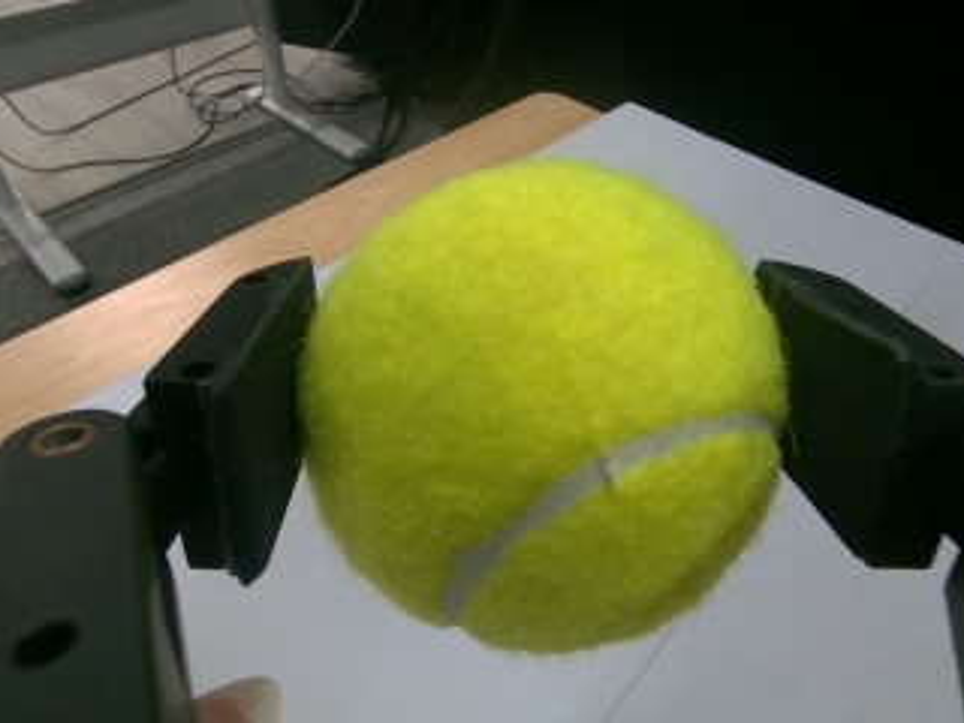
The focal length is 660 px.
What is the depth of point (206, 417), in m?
0.070
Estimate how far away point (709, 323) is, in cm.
6.3
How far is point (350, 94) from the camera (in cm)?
206.4
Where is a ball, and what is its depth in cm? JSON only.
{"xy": [540, 408], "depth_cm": 5.7}
